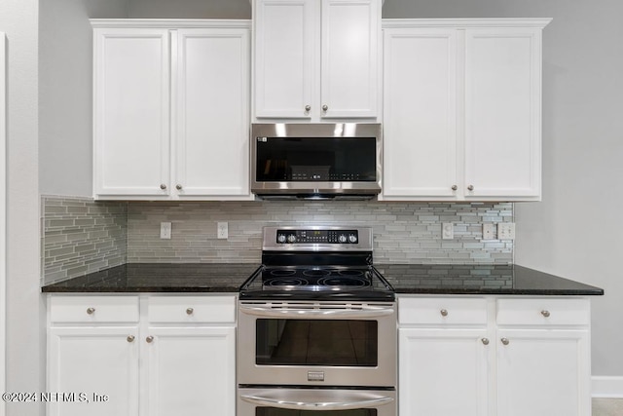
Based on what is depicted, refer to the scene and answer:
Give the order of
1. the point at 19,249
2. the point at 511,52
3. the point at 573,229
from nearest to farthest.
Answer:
the point at 19,249, the point at 511,52, the point at 573,229

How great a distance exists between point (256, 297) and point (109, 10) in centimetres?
201

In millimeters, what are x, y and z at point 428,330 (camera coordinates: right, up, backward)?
(563, -588, -1657)

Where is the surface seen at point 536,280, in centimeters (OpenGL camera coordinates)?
(121, -39, -185)

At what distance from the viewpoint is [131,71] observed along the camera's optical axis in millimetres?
1982

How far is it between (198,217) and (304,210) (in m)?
0.73

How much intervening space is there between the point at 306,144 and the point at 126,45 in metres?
1.18

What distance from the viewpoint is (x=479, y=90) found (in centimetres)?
195

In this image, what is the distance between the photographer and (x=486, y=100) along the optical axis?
1.95 metres

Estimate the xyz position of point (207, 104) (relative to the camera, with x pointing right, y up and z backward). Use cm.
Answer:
(-60, 59, -199)

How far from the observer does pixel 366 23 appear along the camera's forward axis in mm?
1945

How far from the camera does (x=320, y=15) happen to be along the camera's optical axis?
1.94 meters

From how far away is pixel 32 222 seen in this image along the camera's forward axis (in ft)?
5.31

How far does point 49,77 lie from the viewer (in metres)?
1.69

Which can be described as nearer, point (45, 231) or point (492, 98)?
point (45, 231)

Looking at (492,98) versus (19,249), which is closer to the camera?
(19,249)

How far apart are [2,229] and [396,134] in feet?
6.57

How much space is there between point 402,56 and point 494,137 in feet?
2.27

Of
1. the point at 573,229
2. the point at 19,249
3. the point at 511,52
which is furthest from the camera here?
the point at 573,229

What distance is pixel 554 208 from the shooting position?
233 cm

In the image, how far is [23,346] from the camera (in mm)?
1604

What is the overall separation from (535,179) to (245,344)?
1.80m

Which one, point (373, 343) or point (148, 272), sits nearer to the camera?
point (373, 343)
